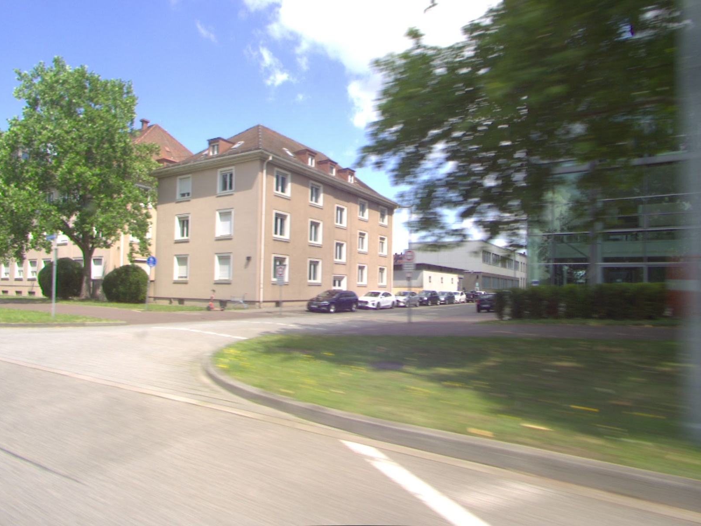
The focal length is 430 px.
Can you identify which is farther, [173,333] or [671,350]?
[173,333]

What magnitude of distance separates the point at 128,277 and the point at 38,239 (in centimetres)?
771

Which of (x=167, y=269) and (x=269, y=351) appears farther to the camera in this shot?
(x=167, y=269)

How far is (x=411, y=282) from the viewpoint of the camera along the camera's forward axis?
176 ft

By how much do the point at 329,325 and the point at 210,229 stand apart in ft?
53.5

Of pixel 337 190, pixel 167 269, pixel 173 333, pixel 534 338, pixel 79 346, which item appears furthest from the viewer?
pixel 337 190

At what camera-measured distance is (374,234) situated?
139ft

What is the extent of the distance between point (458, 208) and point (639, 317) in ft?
39.7

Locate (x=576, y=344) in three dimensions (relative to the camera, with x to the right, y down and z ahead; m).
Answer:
(5.15, 1.79, 9.70)

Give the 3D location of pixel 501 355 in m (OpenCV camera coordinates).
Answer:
(3.00, 1.77, 8.45)

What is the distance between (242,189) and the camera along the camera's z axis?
30.0 metres

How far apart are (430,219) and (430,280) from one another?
47.3m

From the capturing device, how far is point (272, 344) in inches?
426

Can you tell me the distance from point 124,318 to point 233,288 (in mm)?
10372

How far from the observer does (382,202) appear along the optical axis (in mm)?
42947

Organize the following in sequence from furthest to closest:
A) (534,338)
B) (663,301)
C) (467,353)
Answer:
(663,301) → (534,338) → (467,353)

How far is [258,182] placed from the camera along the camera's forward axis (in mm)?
29209

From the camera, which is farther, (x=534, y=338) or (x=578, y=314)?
(x=578, y=314)

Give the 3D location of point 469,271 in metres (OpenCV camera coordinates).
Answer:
(21.20, 1.41, 76.44)

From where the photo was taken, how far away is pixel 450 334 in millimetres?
13831

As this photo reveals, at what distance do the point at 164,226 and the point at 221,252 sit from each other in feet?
23.3

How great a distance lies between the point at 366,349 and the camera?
9.50 meters

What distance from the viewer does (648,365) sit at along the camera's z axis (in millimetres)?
7213
